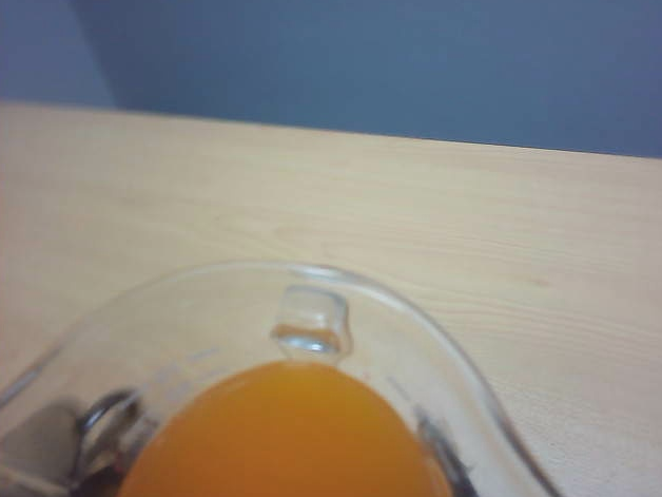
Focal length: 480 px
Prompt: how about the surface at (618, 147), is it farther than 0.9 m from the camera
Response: No.

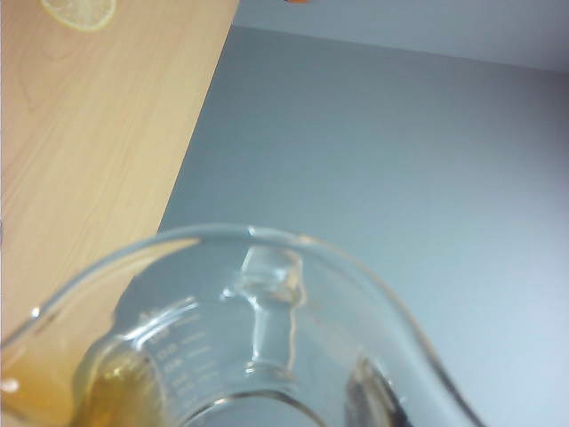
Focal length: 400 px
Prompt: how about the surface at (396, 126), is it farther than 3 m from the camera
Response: No.

